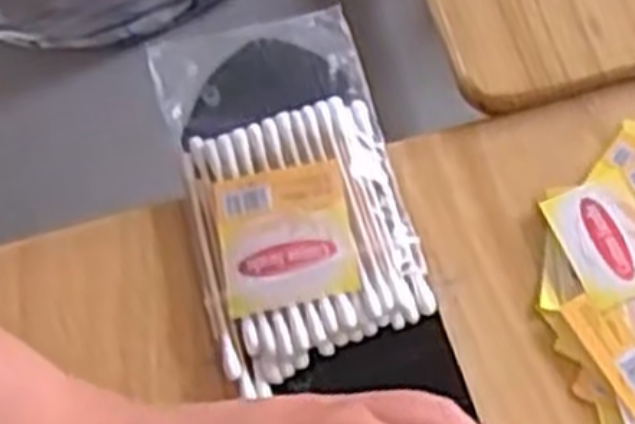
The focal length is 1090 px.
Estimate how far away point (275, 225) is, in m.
0.331
